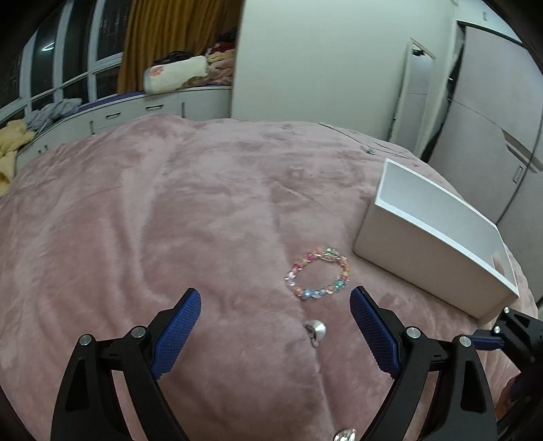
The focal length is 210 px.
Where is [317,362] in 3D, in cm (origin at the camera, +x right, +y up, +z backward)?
(4.1, -12.1, -16.6)

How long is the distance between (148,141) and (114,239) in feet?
0.875

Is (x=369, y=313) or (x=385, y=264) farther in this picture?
(x=385, y=264)

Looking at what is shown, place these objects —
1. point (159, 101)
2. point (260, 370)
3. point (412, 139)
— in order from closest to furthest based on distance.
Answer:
1. point (260, 370)
2. point (159, 101)
3. point (412, 139)

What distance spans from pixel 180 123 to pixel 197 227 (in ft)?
1.429

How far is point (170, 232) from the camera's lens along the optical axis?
0.222 meters

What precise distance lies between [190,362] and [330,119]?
1434 mm

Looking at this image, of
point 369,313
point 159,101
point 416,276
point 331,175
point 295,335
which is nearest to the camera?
point 369,313

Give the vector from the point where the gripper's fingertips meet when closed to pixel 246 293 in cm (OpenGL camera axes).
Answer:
(-2.6, -2.2, -6.3)

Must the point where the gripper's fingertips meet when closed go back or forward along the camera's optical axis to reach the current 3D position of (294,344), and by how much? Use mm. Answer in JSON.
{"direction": "forward", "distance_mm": 41}

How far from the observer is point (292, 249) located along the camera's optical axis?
0.258 meters

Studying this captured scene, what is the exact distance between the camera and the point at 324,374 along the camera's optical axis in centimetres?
15.8

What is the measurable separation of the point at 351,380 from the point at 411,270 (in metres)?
0.170

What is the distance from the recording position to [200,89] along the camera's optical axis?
3.562ft

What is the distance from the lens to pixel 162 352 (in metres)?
0.062

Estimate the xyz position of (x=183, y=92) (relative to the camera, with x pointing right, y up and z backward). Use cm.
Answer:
(-60.5, 95.3, -106.8)

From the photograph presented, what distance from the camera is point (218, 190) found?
0.955 feet

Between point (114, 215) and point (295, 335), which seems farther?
point (114, 215)

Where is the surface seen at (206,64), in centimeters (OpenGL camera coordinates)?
(-45.0, 113.5, -100.0)

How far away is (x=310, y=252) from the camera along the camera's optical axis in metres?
0.258

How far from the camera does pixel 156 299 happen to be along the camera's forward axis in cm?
16.2

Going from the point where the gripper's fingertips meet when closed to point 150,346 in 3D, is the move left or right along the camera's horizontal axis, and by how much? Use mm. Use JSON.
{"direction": "left", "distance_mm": 47}

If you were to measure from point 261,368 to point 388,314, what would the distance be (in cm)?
11.7

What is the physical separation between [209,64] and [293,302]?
5.074 feet

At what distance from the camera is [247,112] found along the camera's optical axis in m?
1.026

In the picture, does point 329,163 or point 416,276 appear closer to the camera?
point 416,276

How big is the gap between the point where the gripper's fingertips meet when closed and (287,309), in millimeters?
80
